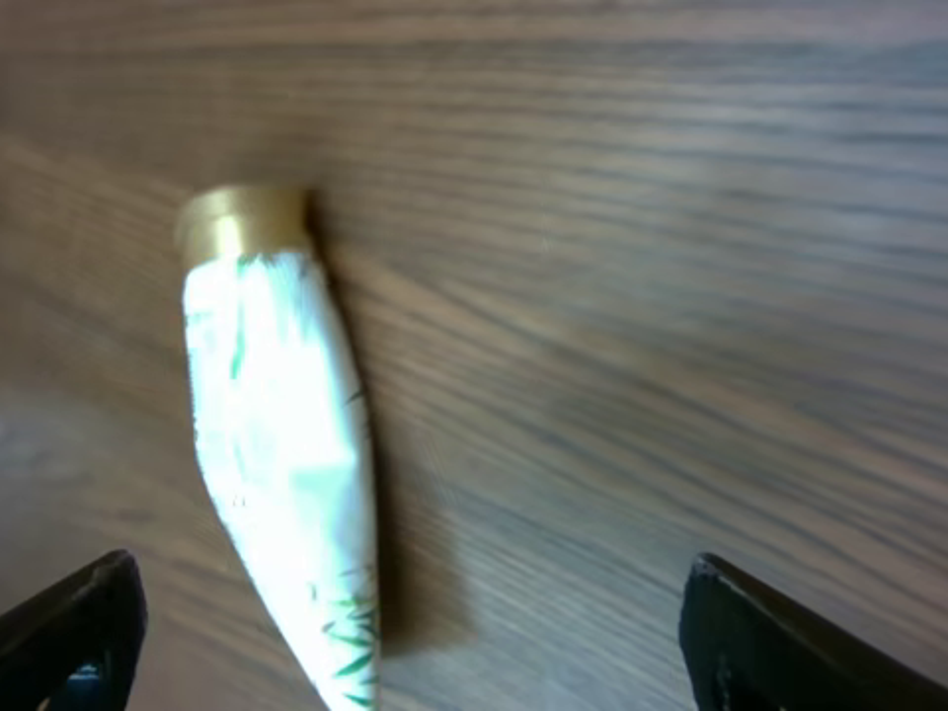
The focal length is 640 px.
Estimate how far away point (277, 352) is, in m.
0.219
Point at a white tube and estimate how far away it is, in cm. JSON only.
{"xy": [277, 388], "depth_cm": 21.9}
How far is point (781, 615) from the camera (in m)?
0.072
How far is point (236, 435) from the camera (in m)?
0.221
